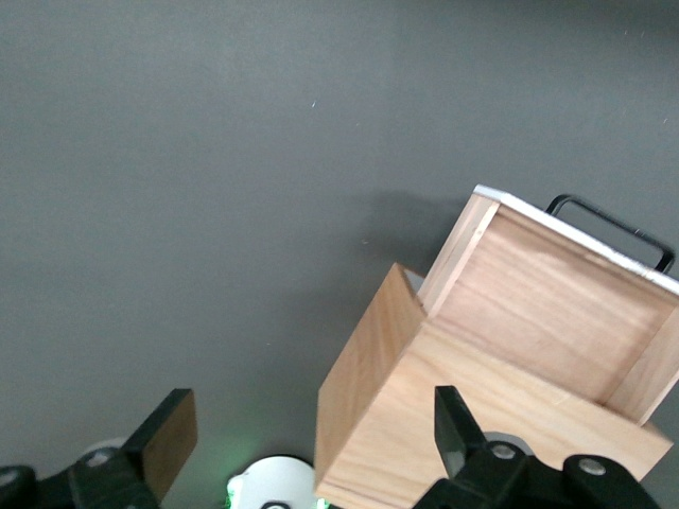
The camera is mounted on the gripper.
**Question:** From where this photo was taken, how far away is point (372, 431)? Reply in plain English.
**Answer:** Relative to the camera, point (372, 431) sits at a depth of 46.6cm.

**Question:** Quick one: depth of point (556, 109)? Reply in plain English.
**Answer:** The z-distance from the camera to point (556, 109) is 55.7cm.

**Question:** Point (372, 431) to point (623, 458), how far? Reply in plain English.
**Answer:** Point (623, 458) lies at a distance from point (372, 431) of about 30.2cm.

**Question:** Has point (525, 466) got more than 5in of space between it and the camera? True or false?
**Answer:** False.

